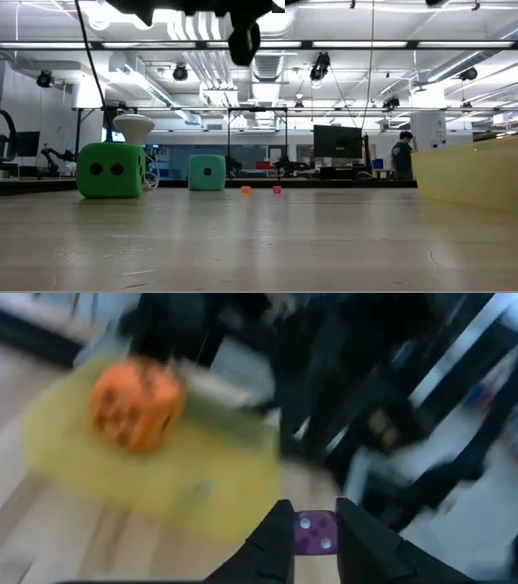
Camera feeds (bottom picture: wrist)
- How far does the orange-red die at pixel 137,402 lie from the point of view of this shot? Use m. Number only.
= 0.376
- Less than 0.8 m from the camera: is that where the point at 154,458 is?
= yes
